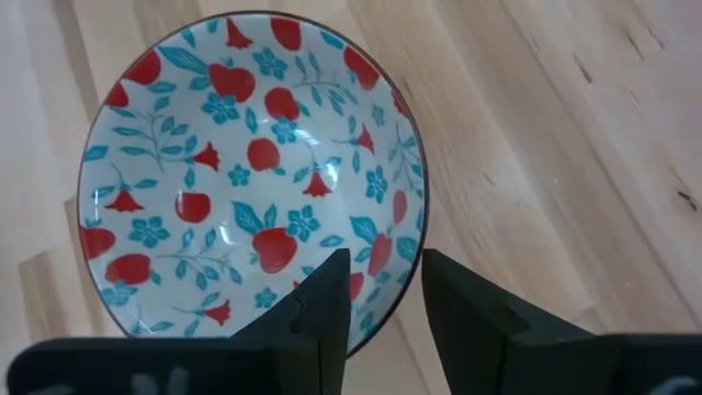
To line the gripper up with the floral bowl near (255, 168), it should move 55 mm left and 12 mm up.
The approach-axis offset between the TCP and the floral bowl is 61 mm.
